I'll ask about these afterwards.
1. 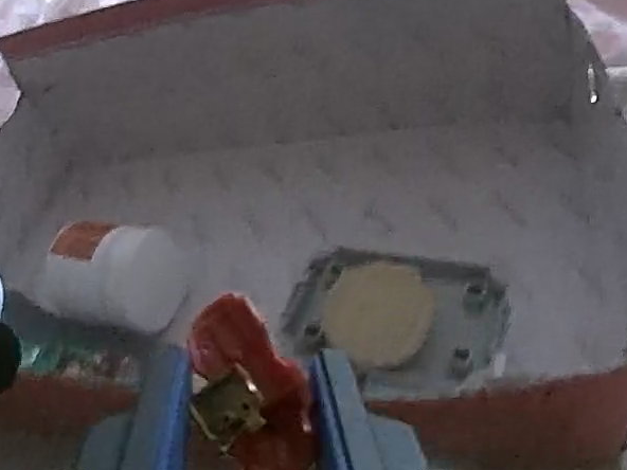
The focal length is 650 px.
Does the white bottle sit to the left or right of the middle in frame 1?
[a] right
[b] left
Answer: [b]
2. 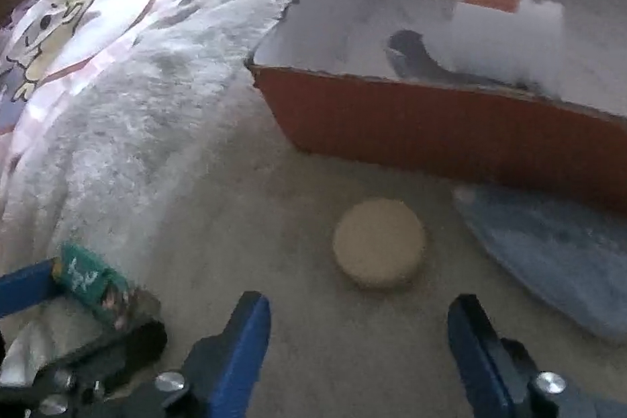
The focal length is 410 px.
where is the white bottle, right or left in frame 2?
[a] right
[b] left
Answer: [a]
